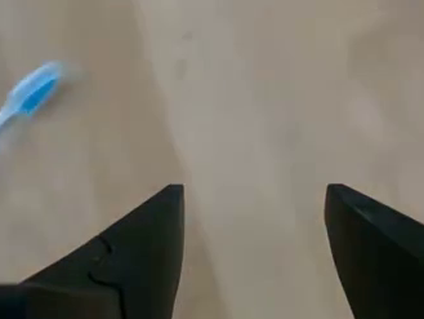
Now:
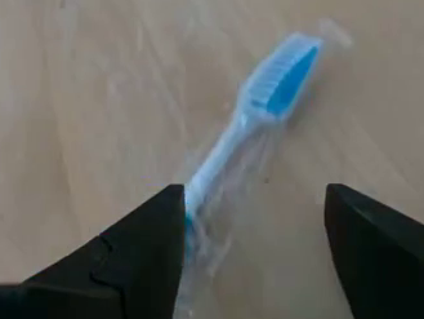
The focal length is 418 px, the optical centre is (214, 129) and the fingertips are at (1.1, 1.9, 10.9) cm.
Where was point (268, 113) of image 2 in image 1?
[22, 110]
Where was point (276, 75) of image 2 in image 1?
[29, 91]
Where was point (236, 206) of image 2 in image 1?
out of view
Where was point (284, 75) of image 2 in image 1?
[33, 92]
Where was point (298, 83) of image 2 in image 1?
[40, 97]
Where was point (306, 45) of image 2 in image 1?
[50, 75]
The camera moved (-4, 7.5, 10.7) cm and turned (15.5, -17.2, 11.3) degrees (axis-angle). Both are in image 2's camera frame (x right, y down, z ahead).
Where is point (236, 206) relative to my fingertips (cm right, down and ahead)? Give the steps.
Match in image 1: out of view, so can't triangulate
Estimated depth ≈ 12.3 cm
Right of the camera = (x − centre x) × depth / focal length = (236 − 214) × 12.3 / 418 = 0.6 cm
Down from the camera = (y − centre y) × depth / focal length = (206 − 129) × 12.3 / 418 = 2.3 cm
From the fingertips = (right, down, depth) − fingertips = (0.6, 2.3, 12.3) − (1.1, 1.9, 10.9) = (-0.5, 0.4, 1.4) cm
Is that point where the fingertips would close? maybe
